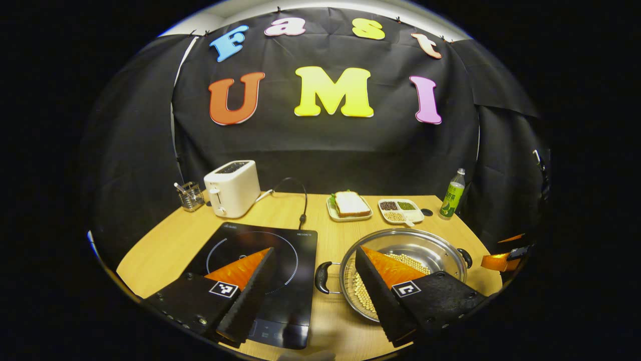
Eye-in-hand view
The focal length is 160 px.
| the spot at pixel x=314, y=136 depth from viewpoint | 0.65 m. |
| camera-to-spot at pixel x=335, y=170 distance | 0.70 m. |
| distance the spot at pixel x=218, y=126 to the spot at pixel x=260, y=172 | 0.34 m. |
| the spot at pixel x=265, y=215 camera distance | 0.50 m. |
| the spot at pixel x=248, y=230 camera range | 0.35 m. |
| the spot at pixel x=405, y=285 camera distance | 0.07 m. |
